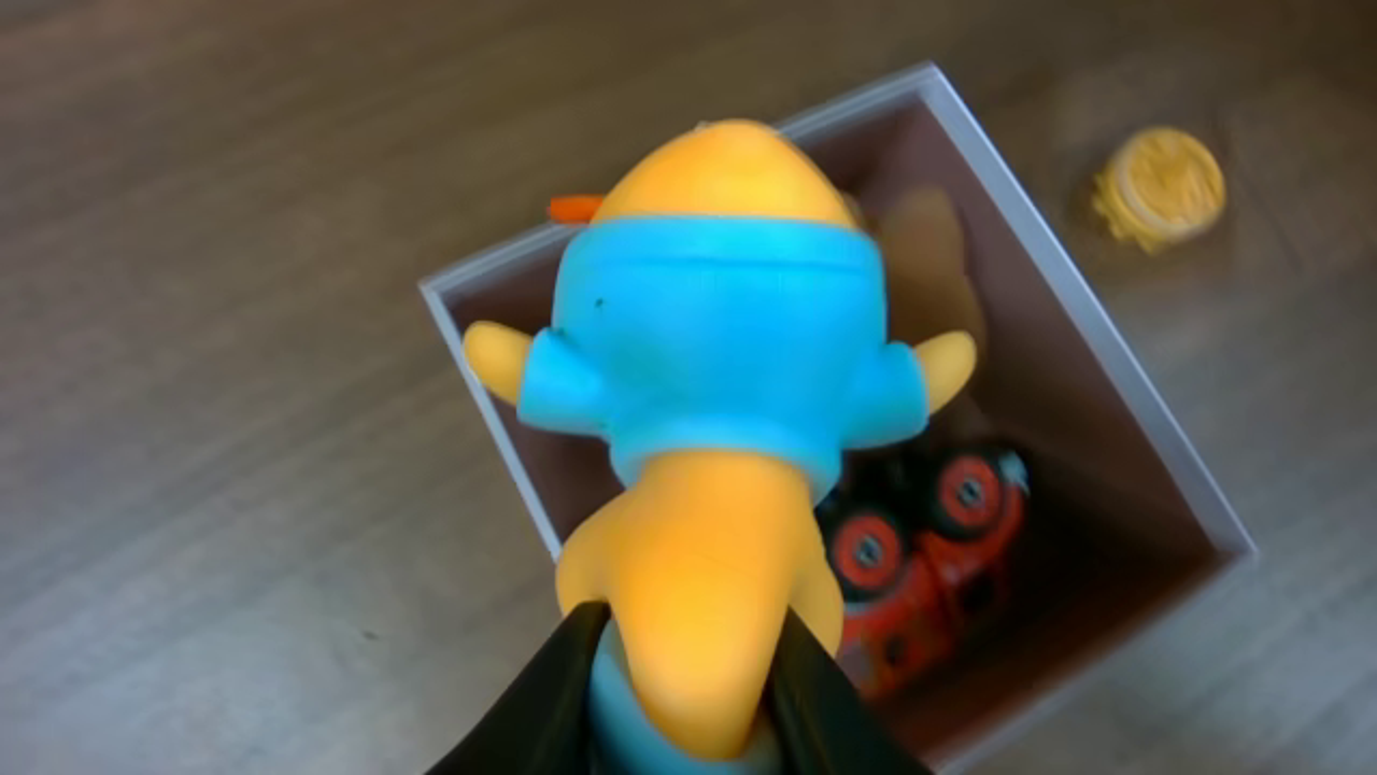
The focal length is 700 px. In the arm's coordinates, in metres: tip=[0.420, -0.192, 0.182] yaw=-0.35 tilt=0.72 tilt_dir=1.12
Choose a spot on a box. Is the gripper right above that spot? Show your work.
Box: at (1134, 537)
Spot straight below the gripper: (683, 637)
Gap right in the picture ≈ 0.179 m
Gap up in the picture ≈ 0.023 m
Picture right, in the arm's axes = (cos(yaw), sin(yaw)) = (cos(-0.35), sin(-0.35)) = (0.939, -0.343)
Picture up, in the arm's axes = (-sin(yaw), cos(yaw)) = (0.343, 0.939)
Move = gap right × picture right + gap up × picture up = 0.179 × (0.939, -0.343) + 0.023 × (0.343, 0.939) = (0.176, -0.040) m
New position = tip + move = (0.420, -0.192) + (0.176, -0.040) = (0.596, -0.232) m
Distance to move = √(0.176² + (-0.040)²) = 0.180 m
Lined up (within 0.02 m)? 0.180 ≥ 0.02, so no
